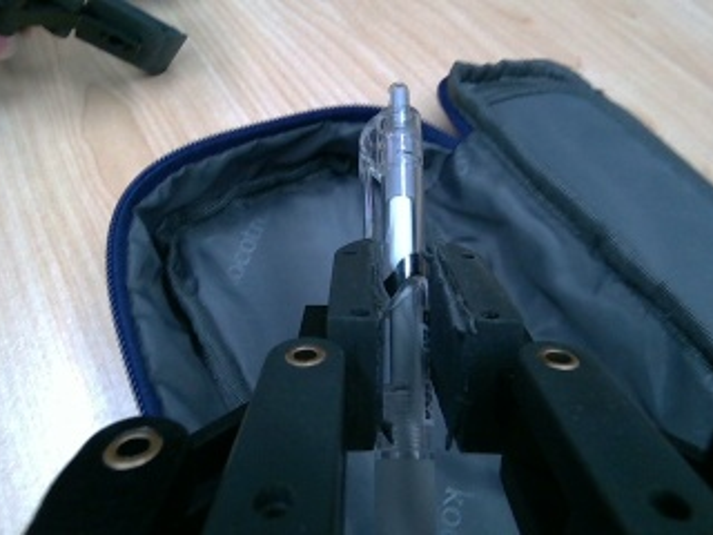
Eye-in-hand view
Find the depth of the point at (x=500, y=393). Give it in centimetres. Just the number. 7.7
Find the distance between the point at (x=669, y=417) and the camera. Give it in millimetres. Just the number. 140
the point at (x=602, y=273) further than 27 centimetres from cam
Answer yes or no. no
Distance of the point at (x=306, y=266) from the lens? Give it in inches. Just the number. 6.8
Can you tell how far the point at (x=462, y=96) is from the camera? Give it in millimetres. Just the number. 181
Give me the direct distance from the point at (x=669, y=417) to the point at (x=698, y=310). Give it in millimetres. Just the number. 33
